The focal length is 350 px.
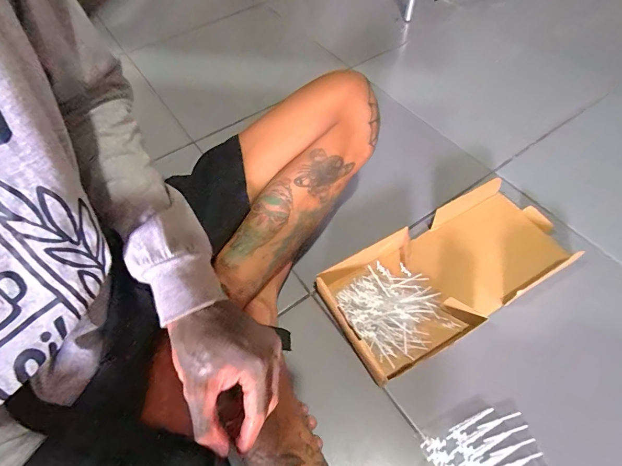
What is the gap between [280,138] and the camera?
47.2 cm

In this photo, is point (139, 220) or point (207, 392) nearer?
point (207, 392)

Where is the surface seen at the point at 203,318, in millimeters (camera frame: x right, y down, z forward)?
(-93, 75, 307)

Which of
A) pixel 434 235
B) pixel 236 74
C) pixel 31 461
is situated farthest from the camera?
pixel 236 74

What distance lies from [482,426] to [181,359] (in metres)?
0.36

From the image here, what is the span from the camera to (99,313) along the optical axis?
1.110 feet

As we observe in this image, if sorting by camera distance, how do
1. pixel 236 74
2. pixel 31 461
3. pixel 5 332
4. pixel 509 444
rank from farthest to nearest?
pixel 236 74
pixel 509 444
pixel 31 461
pixel 5 332

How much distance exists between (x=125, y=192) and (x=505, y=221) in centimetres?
52.5

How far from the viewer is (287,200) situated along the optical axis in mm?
432

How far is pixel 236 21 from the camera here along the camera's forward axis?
1.65 m

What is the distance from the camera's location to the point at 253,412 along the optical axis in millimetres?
297

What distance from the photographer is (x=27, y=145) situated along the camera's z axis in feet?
0.72

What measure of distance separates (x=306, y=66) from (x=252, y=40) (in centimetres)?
29.3

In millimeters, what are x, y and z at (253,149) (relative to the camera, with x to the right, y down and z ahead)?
(-75, -110, 467)

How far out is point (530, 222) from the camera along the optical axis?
21.58 inches

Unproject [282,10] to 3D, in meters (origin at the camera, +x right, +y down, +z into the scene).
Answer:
(-0.127, -1.003, 1.592)

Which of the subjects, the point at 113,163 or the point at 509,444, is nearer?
the point at 113,163

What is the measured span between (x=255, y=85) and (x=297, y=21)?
0.33 metres

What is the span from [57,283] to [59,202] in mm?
63

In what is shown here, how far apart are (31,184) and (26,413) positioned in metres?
0.20

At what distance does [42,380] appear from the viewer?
300mm

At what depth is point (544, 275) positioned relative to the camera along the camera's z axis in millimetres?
490

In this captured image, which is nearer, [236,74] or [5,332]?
[5,332]
